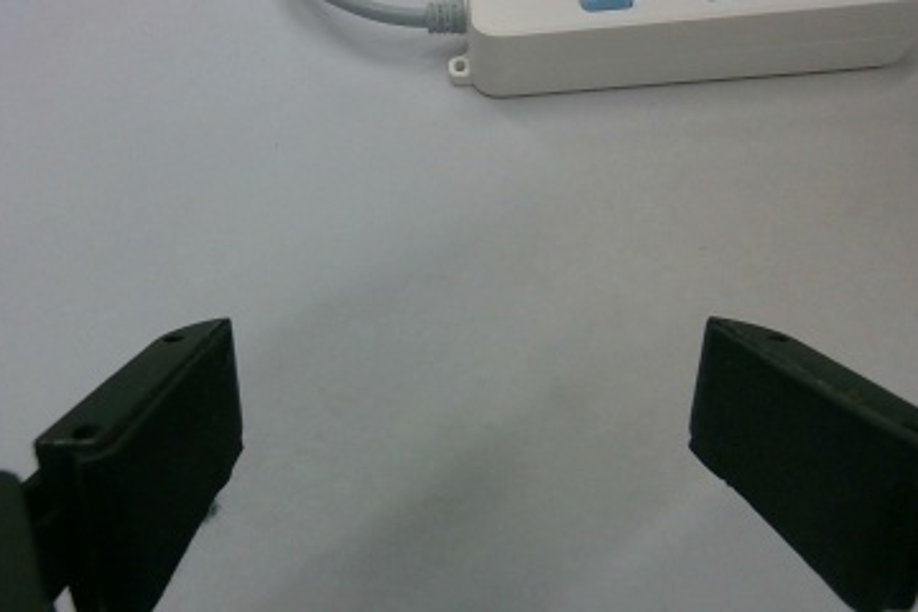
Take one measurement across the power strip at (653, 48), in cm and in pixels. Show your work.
Physical size ≈ 16.1 cm
Opposite edges: (470, 48), (909, 48)
Size in pixels = 909 - 470 = 439 px
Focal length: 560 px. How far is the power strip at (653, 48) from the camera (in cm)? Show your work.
Distance from the camera = focal length · physical size / size in pixels = 560 · 16.1 / 439 = 20.5 cm
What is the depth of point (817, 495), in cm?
7.3
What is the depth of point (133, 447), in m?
0.064
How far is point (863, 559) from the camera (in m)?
0.067
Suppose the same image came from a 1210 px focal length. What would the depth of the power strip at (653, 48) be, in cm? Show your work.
Distance from the camera = focal length · physical size / size in pixels = 1210 · 16.1 / 439 = 44.4 cm
